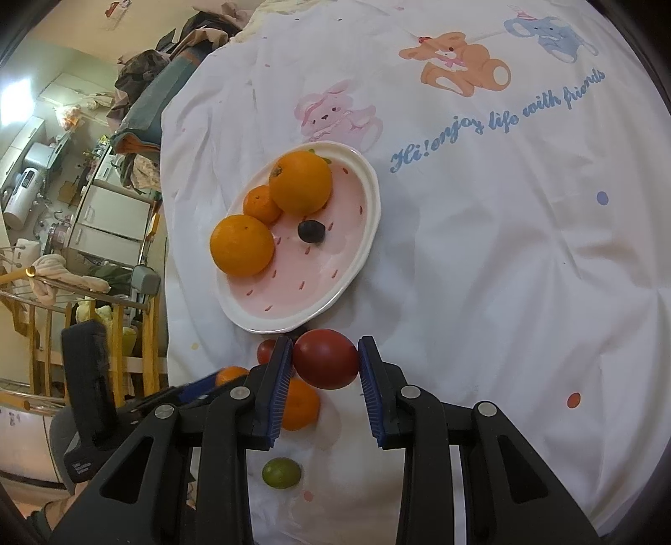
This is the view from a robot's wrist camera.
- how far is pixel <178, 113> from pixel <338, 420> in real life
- 0.616 meters
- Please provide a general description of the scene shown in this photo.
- A black gripper holds a round red item above a white cloth printed with cartoon animals. A plate with a pink interior holds orange fruit and a small dark item, while further produce lies on the cloth nearby. A cluttered room with piled fabric and pale cabinets is visible on the left.
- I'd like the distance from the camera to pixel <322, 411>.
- 0.188 meters
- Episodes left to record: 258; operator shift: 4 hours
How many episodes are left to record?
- There are 258 episodes left to record.
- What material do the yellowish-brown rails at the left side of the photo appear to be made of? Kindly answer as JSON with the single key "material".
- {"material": "wood"}
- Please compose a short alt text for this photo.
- A black gripper grasps a round red item beside a plate of fruit on a printed cloth.
